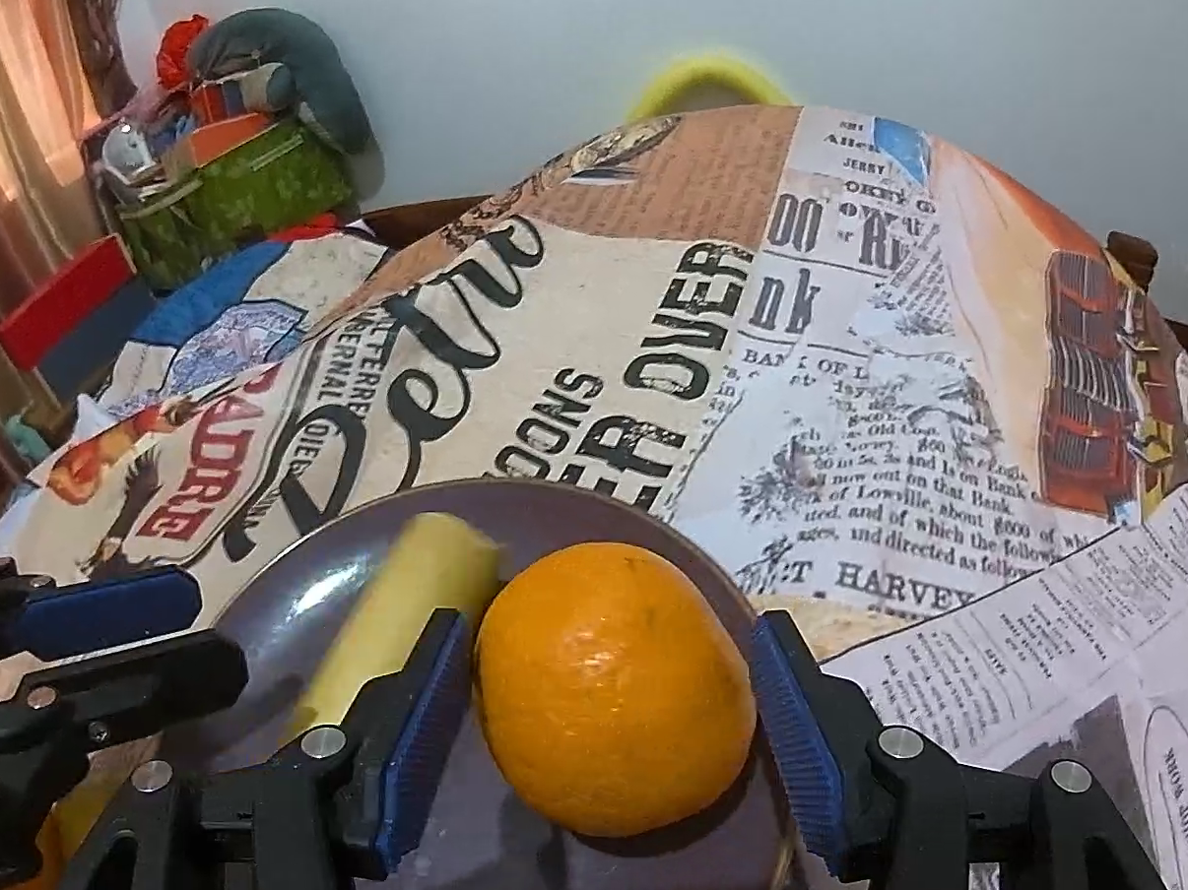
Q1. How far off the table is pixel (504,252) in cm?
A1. 2 centimeters

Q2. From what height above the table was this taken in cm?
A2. 16 centimeters

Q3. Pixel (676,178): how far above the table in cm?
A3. 4 centimeters

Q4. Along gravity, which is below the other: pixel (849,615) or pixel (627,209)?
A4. pixel (849,615)

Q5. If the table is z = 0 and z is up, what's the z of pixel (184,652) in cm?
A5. 7 centimeters

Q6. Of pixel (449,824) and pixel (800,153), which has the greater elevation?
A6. pixel (800,153)

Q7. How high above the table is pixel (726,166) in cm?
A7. 4 centimeters

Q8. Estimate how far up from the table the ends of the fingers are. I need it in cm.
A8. 4 centimeters

